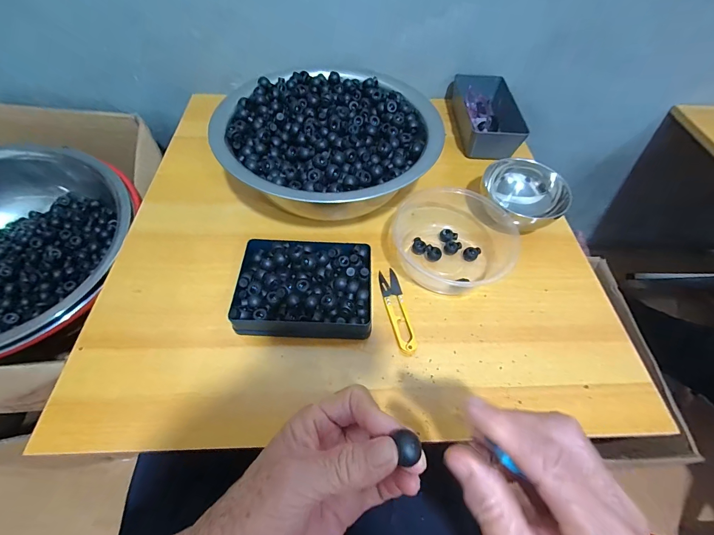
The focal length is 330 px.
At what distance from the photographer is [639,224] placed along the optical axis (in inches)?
45.57

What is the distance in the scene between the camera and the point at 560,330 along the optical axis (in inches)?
14.67

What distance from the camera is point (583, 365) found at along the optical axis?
13.71 inches

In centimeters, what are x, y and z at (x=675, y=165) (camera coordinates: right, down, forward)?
(101.4, -32.4, 104.2)

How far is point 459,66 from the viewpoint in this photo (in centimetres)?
59.9

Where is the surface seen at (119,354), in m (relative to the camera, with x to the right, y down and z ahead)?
(-0.238, 0.087, 0.328)

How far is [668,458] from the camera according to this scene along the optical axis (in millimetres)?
591

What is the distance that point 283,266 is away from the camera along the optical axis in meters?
0.365

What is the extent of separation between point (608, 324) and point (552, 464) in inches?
11.89

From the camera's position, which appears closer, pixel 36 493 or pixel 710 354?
pixel 36 493

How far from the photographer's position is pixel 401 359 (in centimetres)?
34.4

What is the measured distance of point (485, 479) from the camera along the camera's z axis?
166 mm

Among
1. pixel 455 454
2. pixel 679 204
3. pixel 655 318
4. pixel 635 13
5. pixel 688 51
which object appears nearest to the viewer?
pixel 455 454

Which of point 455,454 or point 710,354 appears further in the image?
point 710,354

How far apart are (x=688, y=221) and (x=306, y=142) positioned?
1.260m

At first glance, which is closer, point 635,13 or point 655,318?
point 635,13

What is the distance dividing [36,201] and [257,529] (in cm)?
62.9

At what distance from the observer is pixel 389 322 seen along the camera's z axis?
0.366 metres

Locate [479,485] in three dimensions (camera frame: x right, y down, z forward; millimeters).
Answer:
(62, 110, 166)

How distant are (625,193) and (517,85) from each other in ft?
2.916

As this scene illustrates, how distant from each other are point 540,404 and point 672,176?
3.903ft

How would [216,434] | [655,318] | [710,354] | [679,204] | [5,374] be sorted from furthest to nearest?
1. [679,204]
2. [655,318]
3. [710,354]
4. [5,374]
5. [216,434]

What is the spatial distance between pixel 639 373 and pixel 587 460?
0.871ft
